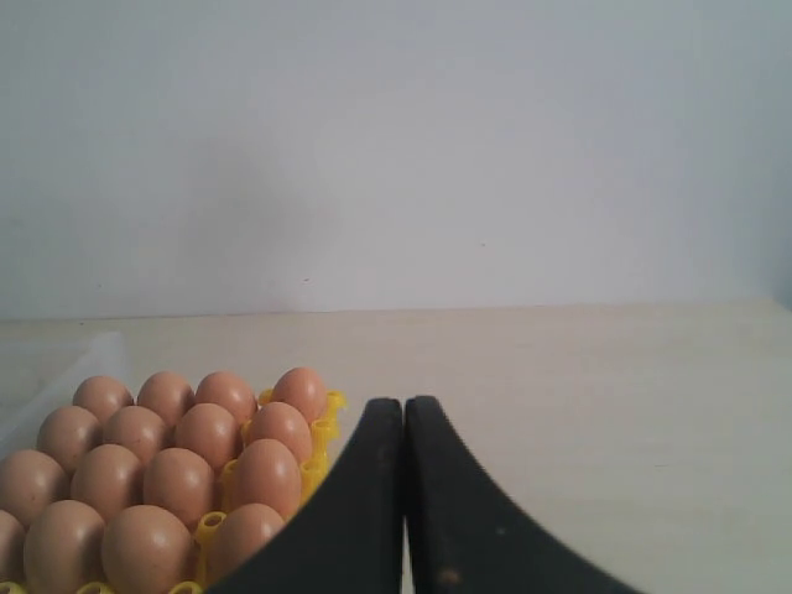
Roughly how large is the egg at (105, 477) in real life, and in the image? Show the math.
Actual span ~ 4.1 cm
Opposite edges: (80, 461), (140, 500)
Span in pixels = sqrt((140 - 80)**2 + (500 - 461)**2) = 72 px
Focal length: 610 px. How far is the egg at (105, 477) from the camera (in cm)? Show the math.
Depth = focal length * actual span / span in pixels = 610 * 4.1 / 72 = 34.7 cm
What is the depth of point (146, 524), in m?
0.31
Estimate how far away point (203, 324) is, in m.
0.70
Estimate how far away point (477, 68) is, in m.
0.62
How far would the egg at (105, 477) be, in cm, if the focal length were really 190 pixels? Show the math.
Depth = focal length * actual span / span in pixels = 190 * 4.1 / 72 = 10.8 cm
